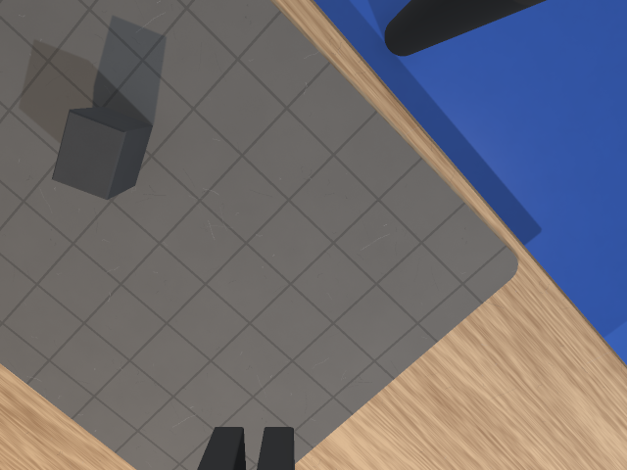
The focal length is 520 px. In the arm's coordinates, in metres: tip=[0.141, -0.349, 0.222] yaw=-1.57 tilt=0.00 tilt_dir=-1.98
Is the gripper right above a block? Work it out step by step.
Block: pixel (101, 151)
Spot straight below the gripper: (303, 205)
Offset right in the picture ≈ -0.119 m
Offset up in the picture ≈ 0.045 m
Picture right, in the arm's axes = (cos(yaw), sin(yaw)) = (cos(-1.57), sin(-1.57)) = (0.001, -1.000)
Picture up, in the arm's axes = (-sin(yaw), cos(yaw)) = (1.000, 0.001)
Move = offset right × picture right + offset up × picture up = -0.119 × (0.001, -1.000) + 0.045 × (1.000, 0.001) = (0.045, 0.119) m
New position = tip + move = (0.141, -0.349) + (0.045, 0.119) = (0.186, -0.230) m
Length of the move = √(0.045² + 0.119²) = 0.127 m
Lined up (within 0.02 m)? 0.127 ≥ 0.02, so no
